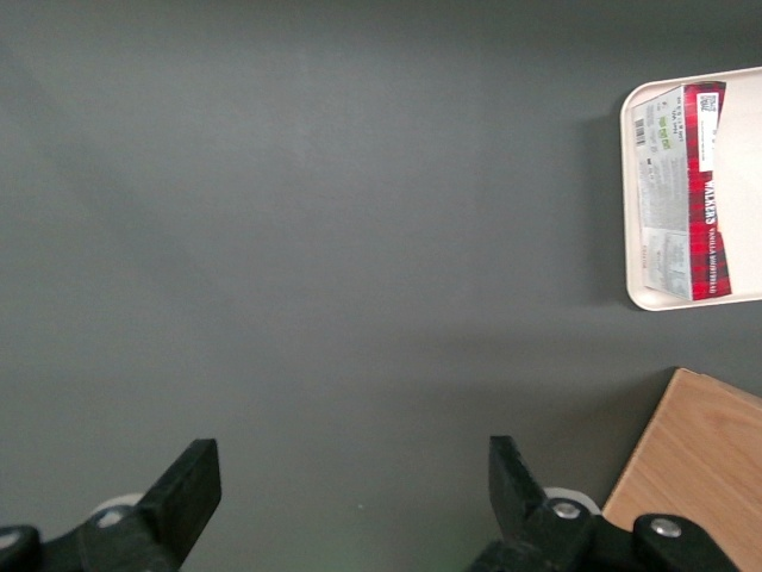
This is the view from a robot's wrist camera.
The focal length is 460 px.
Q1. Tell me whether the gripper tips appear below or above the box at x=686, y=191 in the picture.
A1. In the picture, the gripper tips are below the box at x=686, y=191.

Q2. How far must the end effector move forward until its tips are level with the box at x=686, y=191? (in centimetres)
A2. Looks like 30.8 centimetres.

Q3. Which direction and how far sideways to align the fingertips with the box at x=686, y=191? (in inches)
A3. Close to 12.3 inches to the right.

